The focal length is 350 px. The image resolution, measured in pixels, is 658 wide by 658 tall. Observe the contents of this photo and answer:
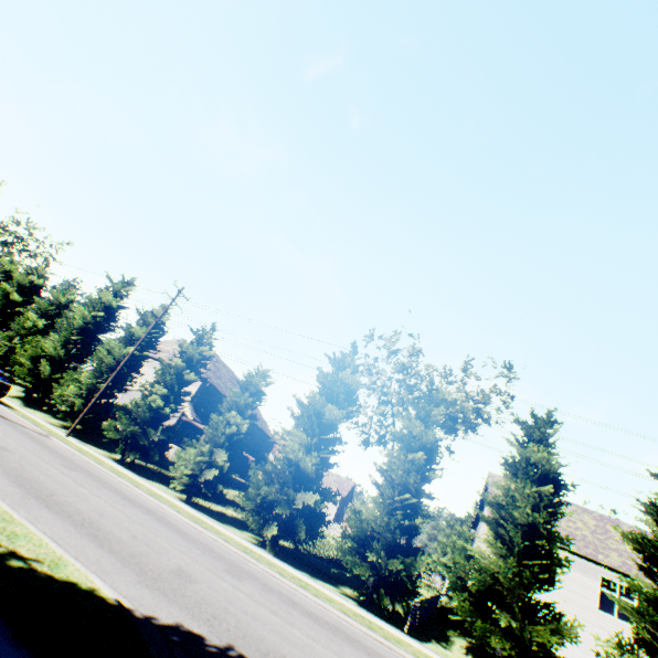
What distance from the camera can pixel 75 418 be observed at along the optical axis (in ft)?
77.6

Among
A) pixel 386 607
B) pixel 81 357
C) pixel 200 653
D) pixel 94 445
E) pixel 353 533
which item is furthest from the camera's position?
pixel 81 357

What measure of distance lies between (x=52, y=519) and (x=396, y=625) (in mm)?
14756

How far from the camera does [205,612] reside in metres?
6.69

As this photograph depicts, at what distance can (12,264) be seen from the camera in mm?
37130

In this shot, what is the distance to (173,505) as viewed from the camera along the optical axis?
16.1 metres

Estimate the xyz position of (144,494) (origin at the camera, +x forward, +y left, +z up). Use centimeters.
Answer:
(1545, 820, -737)

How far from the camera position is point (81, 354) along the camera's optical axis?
27850mm

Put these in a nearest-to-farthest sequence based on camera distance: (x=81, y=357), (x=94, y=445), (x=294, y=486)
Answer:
(x=294, y=486)
(x=94, y=445)
(x=81, y=357)

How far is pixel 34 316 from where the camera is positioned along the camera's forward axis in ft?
97.8

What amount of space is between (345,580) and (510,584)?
348 inches

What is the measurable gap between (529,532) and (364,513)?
290 inches

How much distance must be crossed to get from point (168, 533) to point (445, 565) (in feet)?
197

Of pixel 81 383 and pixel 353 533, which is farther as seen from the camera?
pixel 81 383

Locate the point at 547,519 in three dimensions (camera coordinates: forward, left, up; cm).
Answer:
(1520, -952, -837)

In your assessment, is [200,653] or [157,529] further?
[157,529]

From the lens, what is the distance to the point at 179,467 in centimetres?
2015

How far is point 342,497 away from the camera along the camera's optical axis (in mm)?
77520

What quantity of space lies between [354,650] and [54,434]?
748 inches

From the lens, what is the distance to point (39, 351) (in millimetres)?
26608

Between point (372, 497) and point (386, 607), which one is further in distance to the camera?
point (372, 497)

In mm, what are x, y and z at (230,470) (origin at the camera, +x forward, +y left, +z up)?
(20409, 5780, -8358)

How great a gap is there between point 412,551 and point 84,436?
75.0 feet
